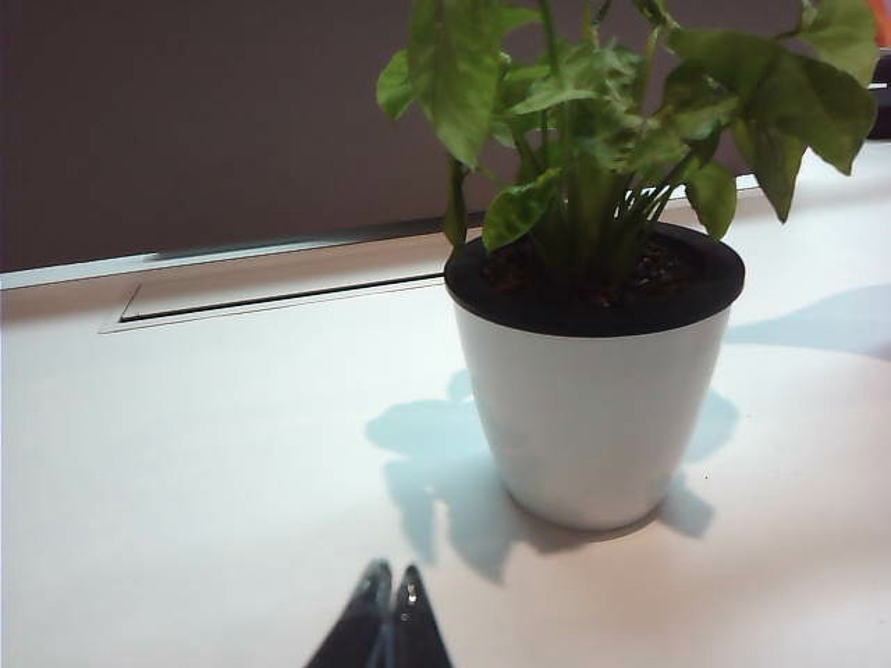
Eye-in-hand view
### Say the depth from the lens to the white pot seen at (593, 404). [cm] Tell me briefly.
25.7cm, roughly.

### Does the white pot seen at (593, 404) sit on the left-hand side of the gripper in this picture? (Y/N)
N

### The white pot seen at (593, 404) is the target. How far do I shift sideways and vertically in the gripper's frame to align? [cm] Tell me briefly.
It's 6.3cm right and 7.0cm down.

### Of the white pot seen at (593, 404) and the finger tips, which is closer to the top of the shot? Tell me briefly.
The white pot seen at (593, 404) is closer to the top edge than the finger tips.

